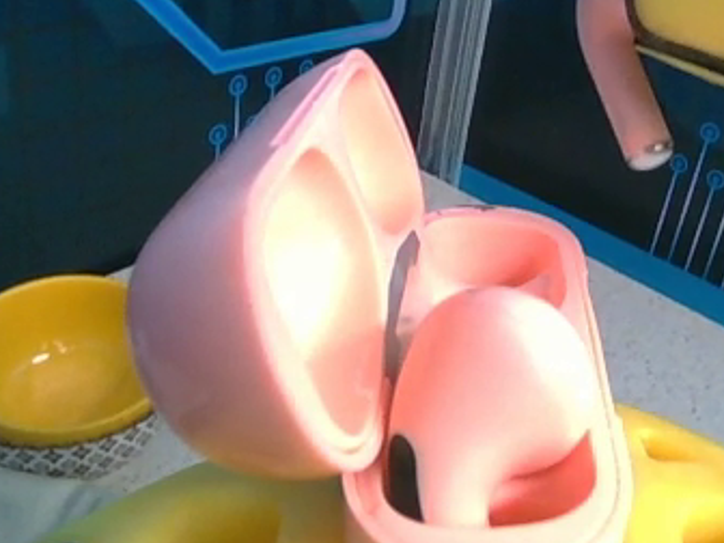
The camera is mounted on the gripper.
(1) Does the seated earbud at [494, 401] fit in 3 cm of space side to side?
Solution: yes
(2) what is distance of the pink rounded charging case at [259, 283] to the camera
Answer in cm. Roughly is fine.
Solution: 5
